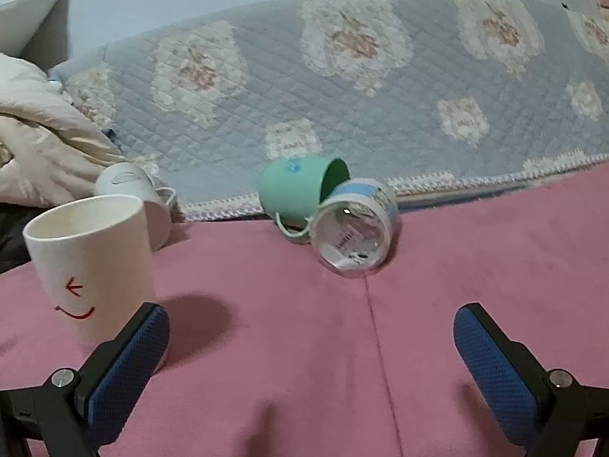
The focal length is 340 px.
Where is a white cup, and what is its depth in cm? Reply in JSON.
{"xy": [123, 178], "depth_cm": 36.8}
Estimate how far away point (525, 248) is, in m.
0.276
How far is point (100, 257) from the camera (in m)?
0.146
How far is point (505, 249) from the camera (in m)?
0.284
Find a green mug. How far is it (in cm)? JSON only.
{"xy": [292, 188], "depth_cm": 38.7}
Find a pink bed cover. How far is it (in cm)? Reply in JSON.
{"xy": [314, 411], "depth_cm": 17.1}
